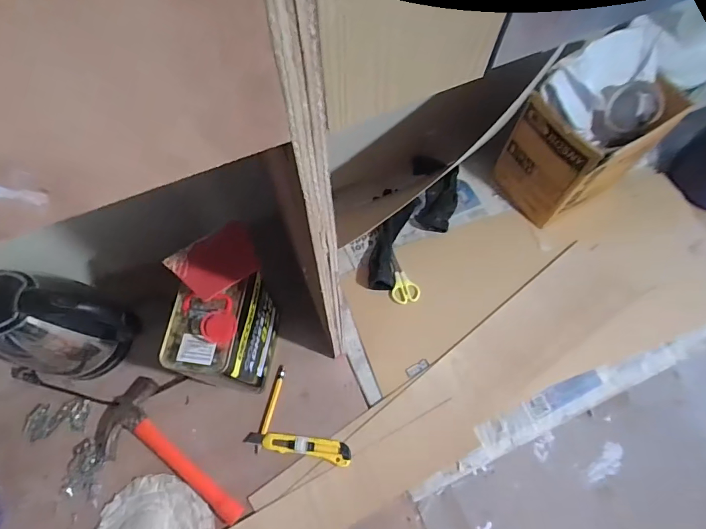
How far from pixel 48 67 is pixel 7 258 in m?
0.727

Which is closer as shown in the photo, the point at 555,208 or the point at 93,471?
the point at 93,471

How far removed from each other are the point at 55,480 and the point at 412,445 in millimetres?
571

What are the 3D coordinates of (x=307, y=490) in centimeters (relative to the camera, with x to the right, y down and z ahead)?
(-7.1, 35.1, 65.2)

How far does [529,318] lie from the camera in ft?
2.402

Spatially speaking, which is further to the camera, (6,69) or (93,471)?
(93,471)

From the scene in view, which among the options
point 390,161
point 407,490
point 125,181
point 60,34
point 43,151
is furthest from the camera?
point 390,161

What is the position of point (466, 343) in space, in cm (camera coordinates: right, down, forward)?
(19.6, 13.7, 72.5)

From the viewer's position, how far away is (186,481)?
66.1 cm

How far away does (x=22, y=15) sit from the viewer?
0.402 ft

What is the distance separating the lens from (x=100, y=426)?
0.692 meters

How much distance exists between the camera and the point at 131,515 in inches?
25.29

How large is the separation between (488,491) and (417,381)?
98.2cm

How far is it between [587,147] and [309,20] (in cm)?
61.8

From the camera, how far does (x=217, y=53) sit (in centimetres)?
15.2

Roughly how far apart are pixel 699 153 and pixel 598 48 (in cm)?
35.6

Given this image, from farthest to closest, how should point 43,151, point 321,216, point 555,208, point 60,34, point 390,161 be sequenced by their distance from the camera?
point 390,161
point 555,208
point 321,216
point 43,151
point 60,34

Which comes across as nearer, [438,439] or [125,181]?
[125,181]

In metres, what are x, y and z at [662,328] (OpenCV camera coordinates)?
(0.540, 0.112, 0.728)

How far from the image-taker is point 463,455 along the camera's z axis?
0.672 meters

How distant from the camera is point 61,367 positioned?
700 mm

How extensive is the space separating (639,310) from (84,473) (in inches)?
38.26

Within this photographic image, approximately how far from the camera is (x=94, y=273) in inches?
28.89
